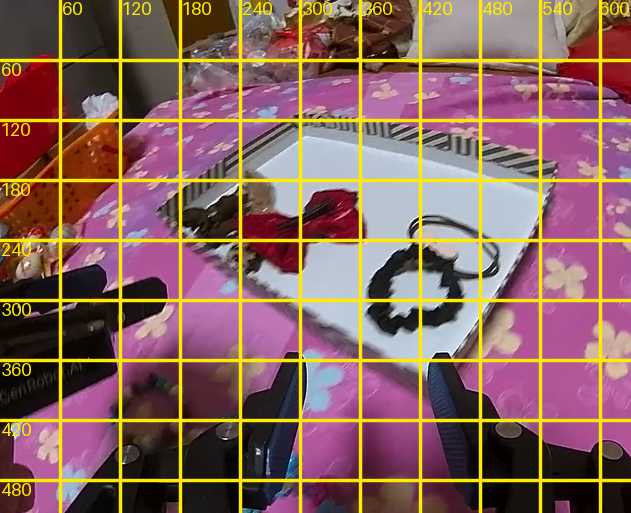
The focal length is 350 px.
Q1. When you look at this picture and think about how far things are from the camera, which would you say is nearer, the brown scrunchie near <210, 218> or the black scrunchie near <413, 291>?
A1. Closer: the black scrunchie

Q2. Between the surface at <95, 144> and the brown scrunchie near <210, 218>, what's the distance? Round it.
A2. Approximately 40 cm.

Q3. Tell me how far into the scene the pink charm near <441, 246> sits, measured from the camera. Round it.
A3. Depth: 25 cm.

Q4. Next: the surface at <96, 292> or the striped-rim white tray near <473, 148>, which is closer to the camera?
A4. Should be the surface at <96, 292>.

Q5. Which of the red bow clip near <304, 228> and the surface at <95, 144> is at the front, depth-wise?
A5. The red bow clip near <304, 228> sits closer.

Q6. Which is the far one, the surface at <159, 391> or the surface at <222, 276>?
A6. The surface at <222, 276> is the more distant one.

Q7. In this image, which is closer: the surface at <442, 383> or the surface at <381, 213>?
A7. The surface at <442, 383>, I think.

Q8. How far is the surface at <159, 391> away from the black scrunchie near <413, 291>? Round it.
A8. Estimated: 20 cm.

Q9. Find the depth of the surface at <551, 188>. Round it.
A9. Depth: 23 cm.

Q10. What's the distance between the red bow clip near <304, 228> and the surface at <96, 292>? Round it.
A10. ~17 cm

